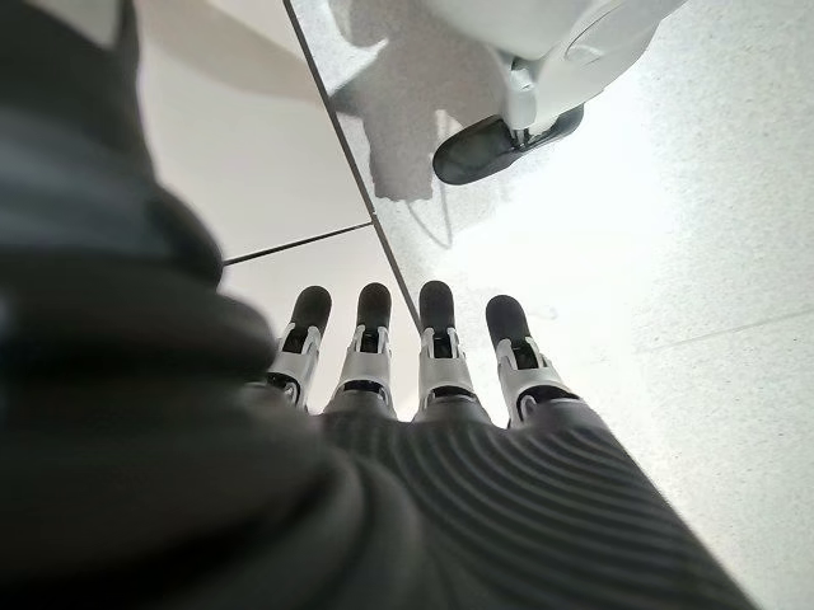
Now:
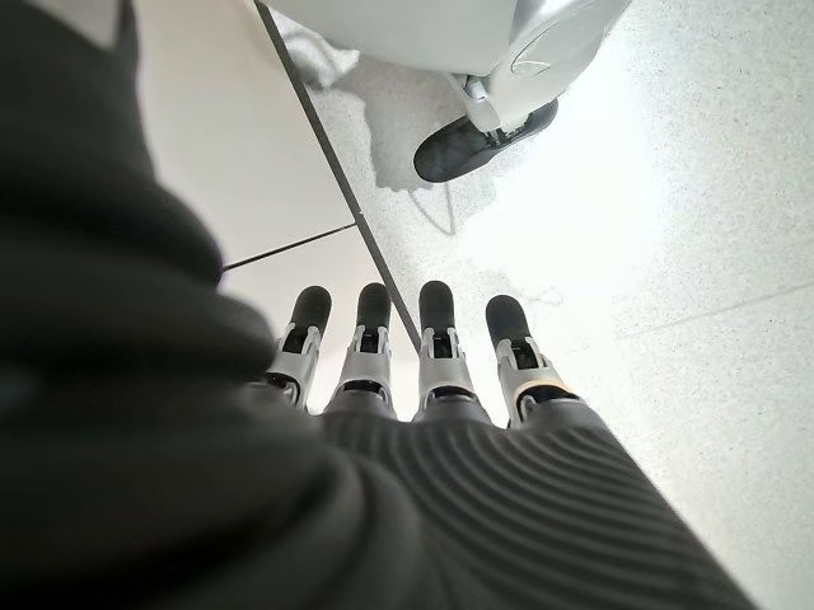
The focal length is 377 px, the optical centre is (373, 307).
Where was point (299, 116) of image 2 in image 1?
[319, 110]
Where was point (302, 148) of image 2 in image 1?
[321, 142]
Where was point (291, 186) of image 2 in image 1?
[310, 179]
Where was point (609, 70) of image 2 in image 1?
[639, 77]
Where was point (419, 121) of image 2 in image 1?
[439, 121]
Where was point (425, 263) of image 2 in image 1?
[439, 268]
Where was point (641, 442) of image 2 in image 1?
[657, 462]
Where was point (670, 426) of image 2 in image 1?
[688, 445]
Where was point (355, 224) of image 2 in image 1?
[370, 223]
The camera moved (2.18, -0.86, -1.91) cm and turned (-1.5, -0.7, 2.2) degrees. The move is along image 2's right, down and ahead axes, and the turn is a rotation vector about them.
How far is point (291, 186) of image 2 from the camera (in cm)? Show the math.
Same point in image 1: (310, 179)
Lens distortion: small
Corrected for the turn = (310, 179) rotated by (1.5, 0.7, -2.2) degrees = (309, 171)
Shift in x = 309 - 291 = 18 px
Pixels from centre = 309 - 373 = -64 px
Depth = (focal length * move right - pixels from centre * move ahead) / shift = (377 * 2.18 - (-64) * (-1.91)) / 18 = (821.86 - 122.24) / 18 = 699.62 / 18 = 38.9 cm
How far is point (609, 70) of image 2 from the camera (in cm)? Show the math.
Same point in image 1: (639, 77)
Lens distortion: small
Corrected for the turn = (639, 77) rotated by (1.5, 0.7, -2.2) degrees = (641, 51)
Shift in x = 641 - 609 = 32 px
Pixels from centre = 641 - 373 = 268 px
Depth = (focal length * move right - pixels from centre * move ahead) / shift = (377 * 2.18 - 268 * (-1.91)) / 32 = (821.86 - (-511.88)) / 32 = 1333.74 / 32 = 41.7 cm
